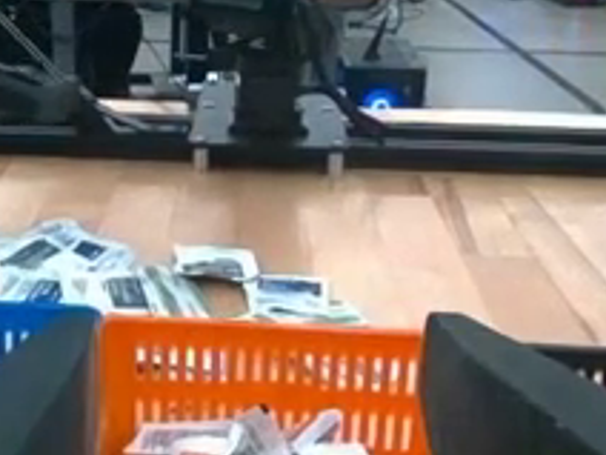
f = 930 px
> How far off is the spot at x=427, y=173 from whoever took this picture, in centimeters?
About 76.2 cm from the camera.
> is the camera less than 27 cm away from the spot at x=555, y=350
No.
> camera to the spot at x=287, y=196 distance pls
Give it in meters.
Somewhere near 0.691 m.
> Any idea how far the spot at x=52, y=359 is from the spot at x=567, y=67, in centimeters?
Roughly 343.3 cm in a straight line.
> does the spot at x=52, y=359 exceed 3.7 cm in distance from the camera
Yes.
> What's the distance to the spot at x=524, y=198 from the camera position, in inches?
Roughly 28.2 in from the viewpoint.
